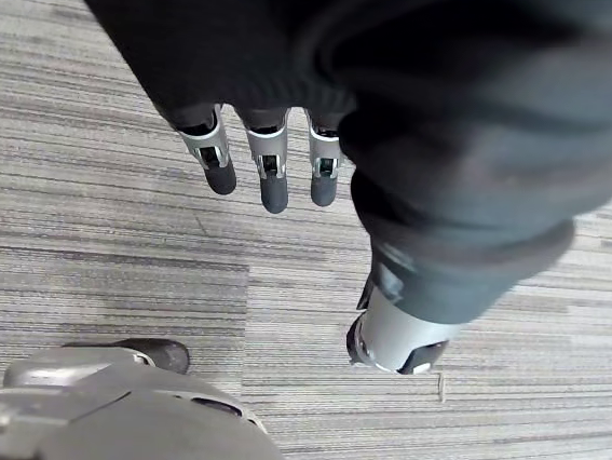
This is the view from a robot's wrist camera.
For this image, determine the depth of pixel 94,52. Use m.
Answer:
I'd estimate 0.539m.
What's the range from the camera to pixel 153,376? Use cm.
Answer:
19.7cm.
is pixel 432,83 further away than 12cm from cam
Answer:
No.
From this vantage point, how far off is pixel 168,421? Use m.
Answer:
0.131m or so.
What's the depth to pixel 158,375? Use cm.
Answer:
Close to 20.2cm.
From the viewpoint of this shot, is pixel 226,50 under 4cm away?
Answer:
No.
